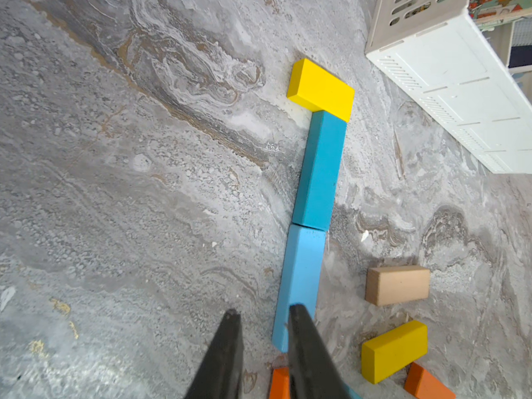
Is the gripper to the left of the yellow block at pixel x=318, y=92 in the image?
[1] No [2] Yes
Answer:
[2] Yes
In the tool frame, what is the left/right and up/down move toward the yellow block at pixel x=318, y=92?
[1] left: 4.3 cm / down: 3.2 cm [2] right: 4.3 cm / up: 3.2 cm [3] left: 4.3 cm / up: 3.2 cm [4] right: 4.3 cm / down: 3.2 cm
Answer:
[2] right: 4.3 cm / up: 3.2 cm
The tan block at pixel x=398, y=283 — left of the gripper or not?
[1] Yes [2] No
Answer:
[2] No
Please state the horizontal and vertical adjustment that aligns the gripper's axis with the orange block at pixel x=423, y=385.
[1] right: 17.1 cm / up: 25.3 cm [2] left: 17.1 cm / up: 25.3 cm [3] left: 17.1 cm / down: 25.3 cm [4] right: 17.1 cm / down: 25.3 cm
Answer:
[4] right: 17.1 cm / down: 25.3 cm
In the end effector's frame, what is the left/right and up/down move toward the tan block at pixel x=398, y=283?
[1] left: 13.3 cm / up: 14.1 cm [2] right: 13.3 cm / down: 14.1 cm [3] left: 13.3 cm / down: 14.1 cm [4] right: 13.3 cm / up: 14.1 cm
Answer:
[2] right: 13.3 cm / down: 14.1 cm
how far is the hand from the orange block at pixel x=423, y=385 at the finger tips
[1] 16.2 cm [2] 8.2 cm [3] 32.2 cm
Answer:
[3] 32.2 cm
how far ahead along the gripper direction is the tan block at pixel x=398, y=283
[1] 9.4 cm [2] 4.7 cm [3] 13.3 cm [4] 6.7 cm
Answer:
[3] 13.3 cm
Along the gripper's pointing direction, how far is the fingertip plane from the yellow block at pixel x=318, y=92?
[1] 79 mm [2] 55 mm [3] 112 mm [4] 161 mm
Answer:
[4] 161 mm
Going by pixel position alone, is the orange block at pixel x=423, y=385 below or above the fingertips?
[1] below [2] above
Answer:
[1] below
